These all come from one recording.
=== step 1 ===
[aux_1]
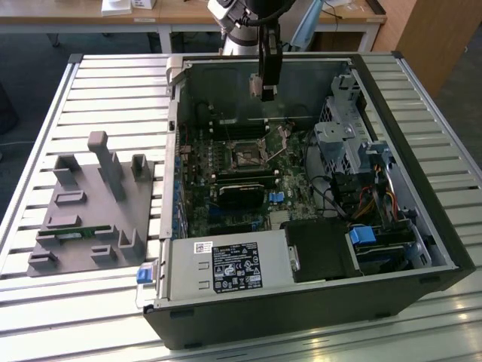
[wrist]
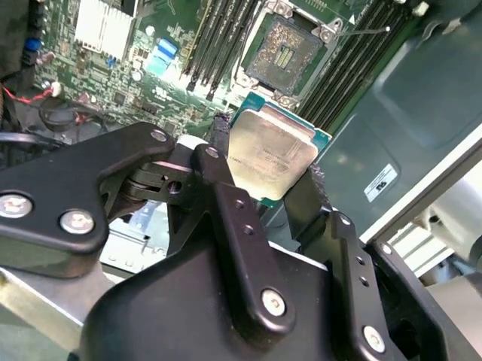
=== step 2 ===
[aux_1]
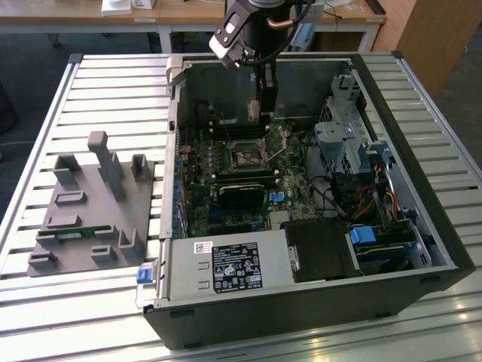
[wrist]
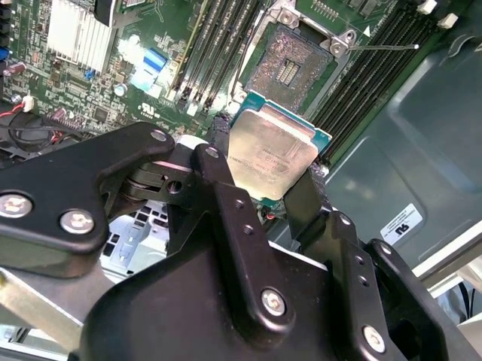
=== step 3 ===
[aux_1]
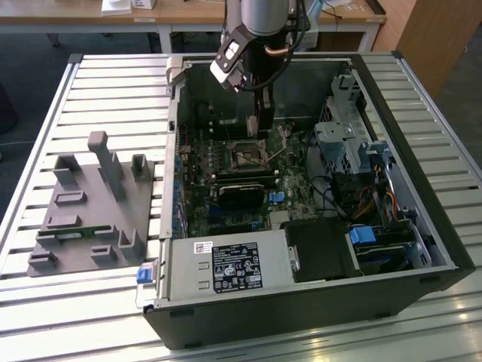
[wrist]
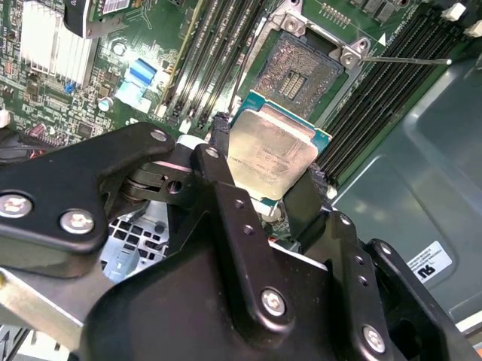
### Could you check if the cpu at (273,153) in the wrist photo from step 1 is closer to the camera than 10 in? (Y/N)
Y.

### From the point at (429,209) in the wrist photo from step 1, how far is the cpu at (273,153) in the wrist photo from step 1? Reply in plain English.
About 12.7 in, straight-line.

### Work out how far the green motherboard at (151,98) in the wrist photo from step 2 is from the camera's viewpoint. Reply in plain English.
About 10.4 in.

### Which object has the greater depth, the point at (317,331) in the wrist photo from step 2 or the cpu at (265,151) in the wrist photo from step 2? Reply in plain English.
the cpu at (265,151) in the wrist photo from step 2

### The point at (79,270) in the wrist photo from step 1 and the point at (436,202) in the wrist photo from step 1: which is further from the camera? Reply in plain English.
the point at (436,202) in the wrist photo from step 1

